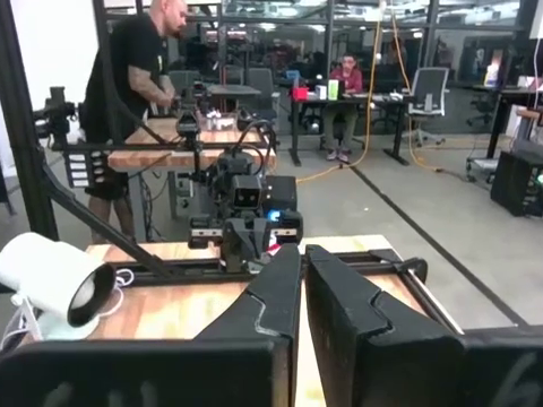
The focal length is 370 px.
Input: Is distance camera to the spot at (11,66) smaller than 30 cm? Return a boolean.
Output: False
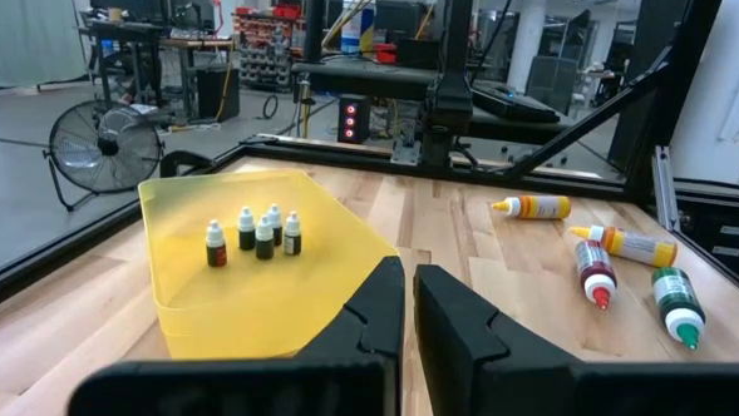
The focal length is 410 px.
Input: Is distance camera to the spot at (156,218) smaller than 89 cm? Return a boolean.
Output: True
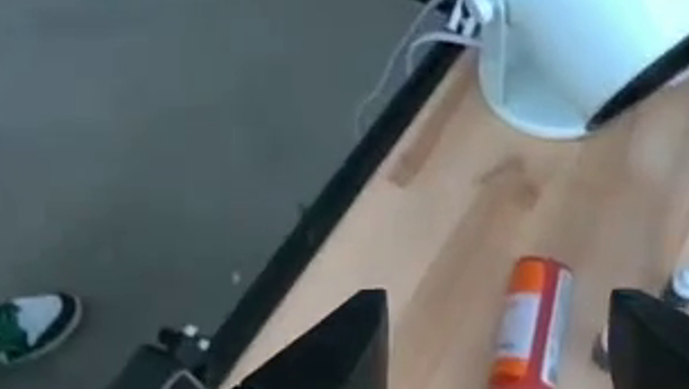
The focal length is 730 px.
Input: Is distance camera to the spot at (123,254) smaller than 80 cm? Return a boolean.
Output: False
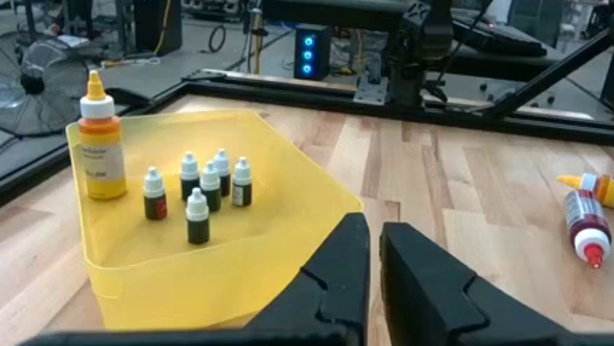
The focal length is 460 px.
Input: Is distance camera to the spot at (197,145) smaller than 130 cm? Return a boolean.
Output: True
